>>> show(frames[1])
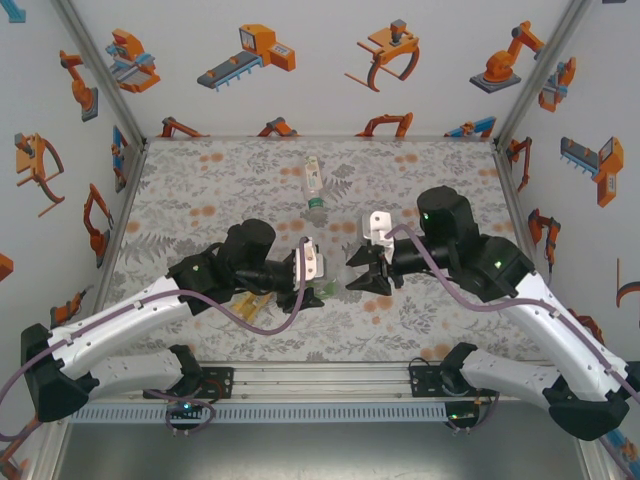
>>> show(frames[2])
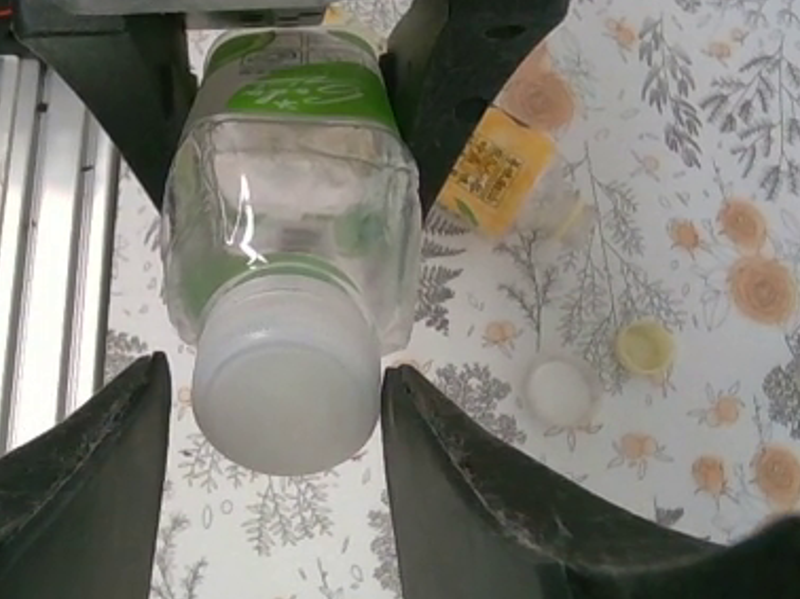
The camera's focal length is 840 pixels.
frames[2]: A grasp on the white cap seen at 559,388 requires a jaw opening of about 43 mm.
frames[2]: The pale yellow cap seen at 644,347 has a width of 33 mm.
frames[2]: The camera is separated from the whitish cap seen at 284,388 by 140 mm.
